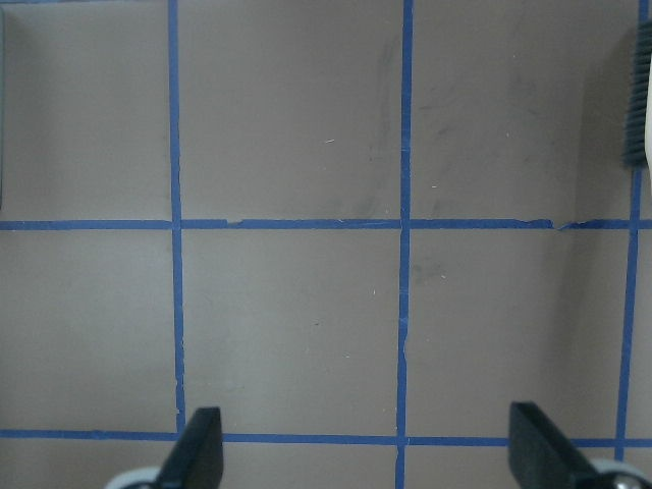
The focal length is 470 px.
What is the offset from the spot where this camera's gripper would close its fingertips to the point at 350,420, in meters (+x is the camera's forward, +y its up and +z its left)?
(0.360, -0.134, -0.014)

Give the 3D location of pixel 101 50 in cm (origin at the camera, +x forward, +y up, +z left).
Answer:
(49.5, 20.6, 23.7)

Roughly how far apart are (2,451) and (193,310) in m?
0.283

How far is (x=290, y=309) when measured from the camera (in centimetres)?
51.2

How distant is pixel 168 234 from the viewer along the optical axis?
1.674 ft

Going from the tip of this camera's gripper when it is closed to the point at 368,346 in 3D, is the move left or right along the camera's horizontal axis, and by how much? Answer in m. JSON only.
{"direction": "right", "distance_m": 0.032}

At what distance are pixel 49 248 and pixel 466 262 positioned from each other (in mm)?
452

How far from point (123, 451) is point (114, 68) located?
0.422 meters

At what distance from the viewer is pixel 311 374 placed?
51.8 centimetres

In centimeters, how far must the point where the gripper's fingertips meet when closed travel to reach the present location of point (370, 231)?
35.0

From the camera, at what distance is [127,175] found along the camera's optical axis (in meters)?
0.506

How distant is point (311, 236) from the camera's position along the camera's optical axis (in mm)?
504

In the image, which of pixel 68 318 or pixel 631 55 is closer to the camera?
pixel 631 55

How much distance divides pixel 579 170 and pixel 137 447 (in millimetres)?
567

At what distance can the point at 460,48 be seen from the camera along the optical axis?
0.481 meters

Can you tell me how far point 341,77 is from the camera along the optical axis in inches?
19.23

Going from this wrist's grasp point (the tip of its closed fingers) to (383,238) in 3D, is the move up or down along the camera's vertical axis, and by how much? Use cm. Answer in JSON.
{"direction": "up", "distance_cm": 6.5}

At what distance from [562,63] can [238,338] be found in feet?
1.454

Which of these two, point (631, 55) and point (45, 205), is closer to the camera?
point (631, 55)

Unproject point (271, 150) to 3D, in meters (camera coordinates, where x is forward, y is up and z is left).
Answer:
(0.498, 0.101, 0.059)

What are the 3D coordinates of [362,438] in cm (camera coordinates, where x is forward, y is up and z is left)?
(52.2, -21.3, -3.9)

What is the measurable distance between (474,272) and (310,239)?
17.7cm

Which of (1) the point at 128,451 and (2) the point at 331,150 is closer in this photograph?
(2) the point at 331,150

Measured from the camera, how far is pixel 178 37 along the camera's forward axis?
491mm

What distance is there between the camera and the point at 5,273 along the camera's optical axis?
521mm
